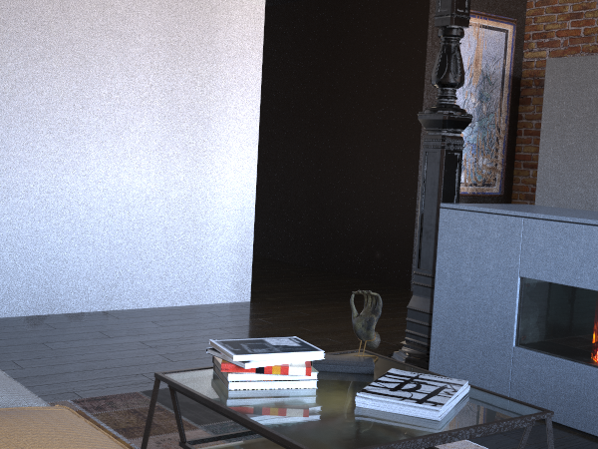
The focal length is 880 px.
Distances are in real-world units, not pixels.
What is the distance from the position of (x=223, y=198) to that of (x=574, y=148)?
2.48m

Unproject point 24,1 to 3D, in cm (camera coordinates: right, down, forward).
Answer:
(-154, -125, 497)

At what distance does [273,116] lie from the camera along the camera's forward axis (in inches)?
334

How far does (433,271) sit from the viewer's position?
4.36 m

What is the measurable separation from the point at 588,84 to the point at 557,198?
82 centimetres

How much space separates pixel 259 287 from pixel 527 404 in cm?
445

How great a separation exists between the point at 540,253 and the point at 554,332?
32cm

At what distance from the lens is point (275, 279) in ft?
23.5

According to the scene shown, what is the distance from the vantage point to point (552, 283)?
141 inches

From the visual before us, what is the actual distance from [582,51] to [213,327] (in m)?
3.85

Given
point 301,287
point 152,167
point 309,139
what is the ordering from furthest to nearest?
point 309,139, point 301,287, point 152,167

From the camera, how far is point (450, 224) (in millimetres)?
4019

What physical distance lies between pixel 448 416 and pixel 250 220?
3918mm

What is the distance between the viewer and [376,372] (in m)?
2.60

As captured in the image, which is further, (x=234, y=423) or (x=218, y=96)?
(x=218, y=96)

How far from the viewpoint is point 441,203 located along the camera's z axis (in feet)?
14.2

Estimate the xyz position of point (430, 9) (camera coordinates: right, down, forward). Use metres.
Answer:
(1.00, -1.64, 6.79)

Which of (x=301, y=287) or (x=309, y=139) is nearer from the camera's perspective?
(x=301, y=287)

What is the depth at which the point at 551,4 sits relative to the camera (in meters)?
7.24

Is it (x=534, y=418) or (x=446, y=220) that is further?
(x=446, y=220)

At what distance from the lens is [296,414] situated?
2.14 metres

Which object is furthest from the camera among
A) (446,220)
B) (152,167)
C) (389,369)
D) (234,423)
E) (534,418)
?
(152,167)

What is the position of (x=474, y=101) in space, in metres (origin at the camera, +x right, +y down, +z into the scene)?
(1.41, -0.98, 7.11)
